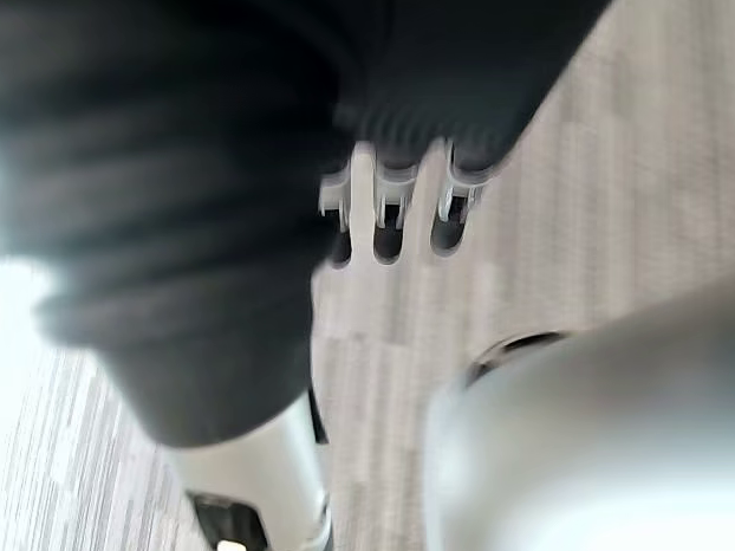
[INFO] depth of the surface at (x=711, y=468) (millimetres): 132
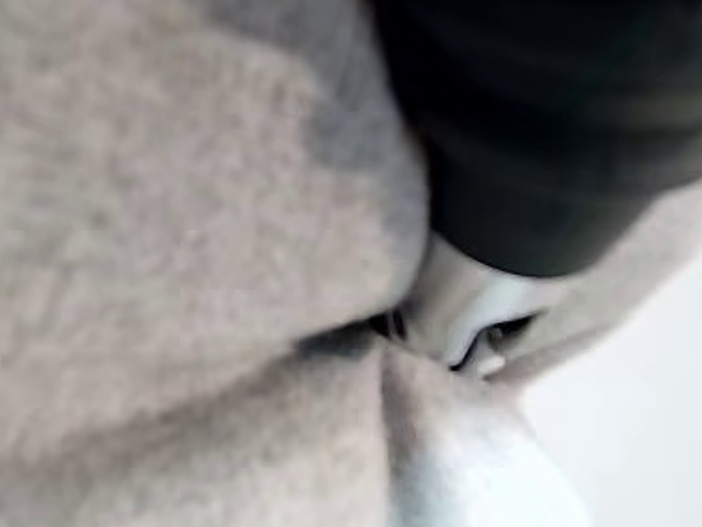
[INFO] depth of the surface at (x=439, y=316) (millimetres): 87
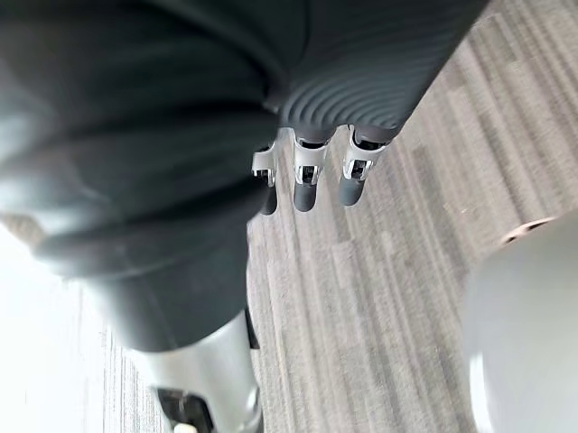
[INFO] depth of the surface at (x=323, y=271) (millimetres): 633
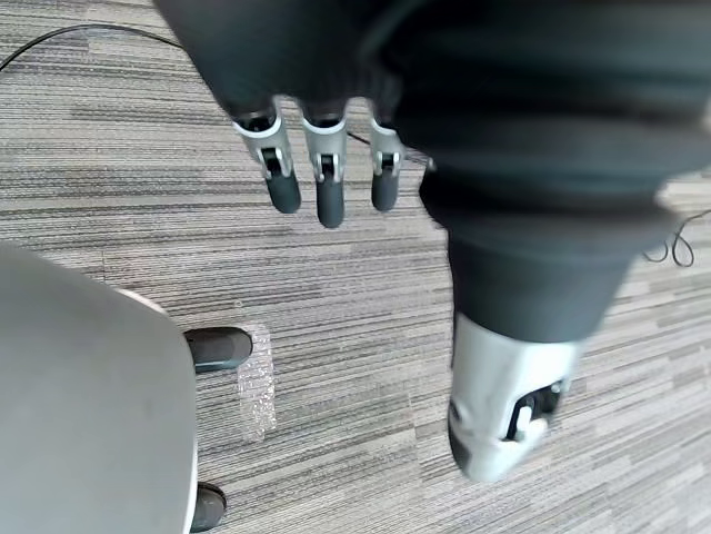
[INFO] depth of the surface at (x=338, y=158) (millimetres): 164
